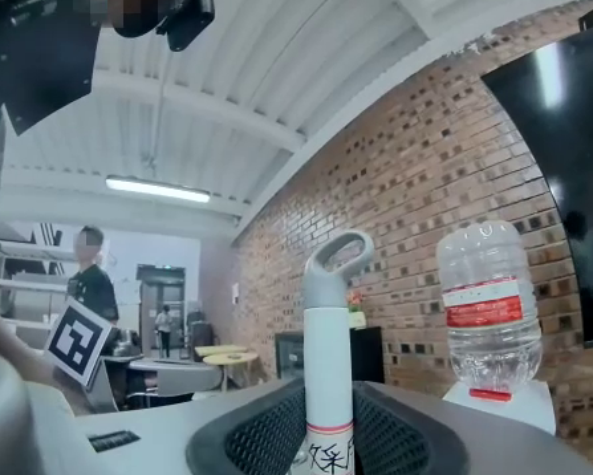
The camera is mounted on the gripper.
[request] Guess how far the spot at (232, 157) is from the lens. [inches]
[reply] 98.7
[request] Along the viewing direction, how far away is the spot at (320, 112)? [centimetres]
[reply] 191.6
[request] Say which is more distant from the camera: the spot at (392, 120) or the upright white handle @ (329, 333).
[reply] spot at (392, 120)
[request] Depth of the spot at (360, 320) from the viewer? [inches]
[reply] 37.3
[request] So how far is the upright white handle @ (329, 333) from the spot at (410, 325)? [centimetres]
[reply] 94.5
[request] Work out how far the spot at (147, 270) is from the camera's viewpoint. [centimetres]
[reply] 534.5
